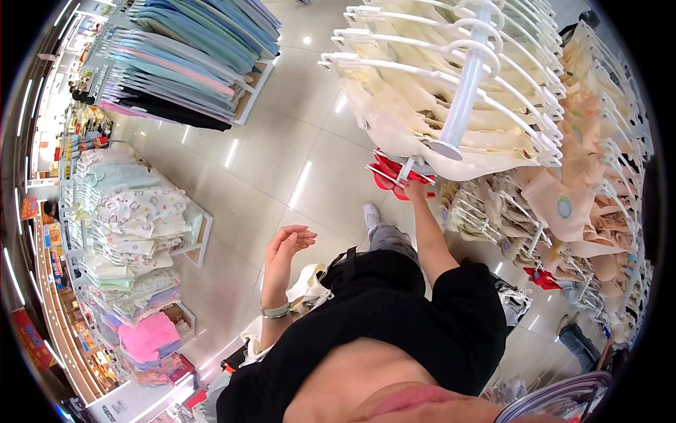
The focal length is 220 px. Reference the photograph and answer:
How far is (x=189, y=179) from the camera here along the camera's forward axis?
173.5 cm

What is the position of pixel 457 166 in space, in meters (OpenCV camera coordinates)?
(0.176, -0.058, 0.254)

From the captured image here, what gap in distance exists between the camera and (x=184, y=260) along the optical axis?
1.798 meters

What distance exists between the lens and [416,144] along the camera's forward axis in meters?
0.265

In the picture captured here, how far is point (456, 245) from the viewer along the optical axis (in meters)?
1.210

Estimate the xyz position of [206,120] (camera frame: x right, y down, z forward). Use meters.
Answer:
(-0.695, -0.507, 1.017)

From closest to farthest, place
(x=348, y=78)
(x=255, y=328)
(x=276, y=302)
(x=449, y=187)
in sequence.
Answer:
(x=348, y=78) → (x=276, y=302) → (x=255, y=328) → (x=449, y=187)

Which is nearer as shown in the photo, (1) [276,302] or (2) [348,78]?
(2) [348,78]

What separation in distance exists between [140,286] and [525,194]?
5.945 ft

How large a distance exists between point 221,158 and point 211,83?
0.889 meters

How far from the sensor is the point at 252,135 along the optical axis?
149.5cm

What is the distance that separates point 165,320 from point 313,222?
5.944 feet

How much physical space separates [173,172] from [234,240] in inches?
37.94

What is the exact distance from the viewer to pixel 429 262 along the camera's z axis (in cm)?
39.0

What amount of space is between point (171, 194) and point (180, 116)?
1.813ft

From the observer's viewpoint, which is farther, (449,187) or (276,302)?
(449,187)

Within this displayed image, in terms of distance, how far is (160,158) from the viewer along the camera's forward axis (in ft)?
5.826

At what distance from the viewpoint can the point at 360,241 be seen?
4.496 feet

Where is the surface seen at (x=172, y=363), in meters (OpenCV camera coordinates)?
(-1.717, 1.695, 1.453)

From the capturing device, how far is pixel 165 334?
1355 millimetres

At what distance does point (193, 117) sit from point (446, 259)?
1263 mm

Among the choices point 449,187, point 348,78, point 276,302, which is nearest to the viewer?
point 348,78

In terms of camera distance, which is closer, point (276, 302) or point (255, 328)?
point (276, 302)
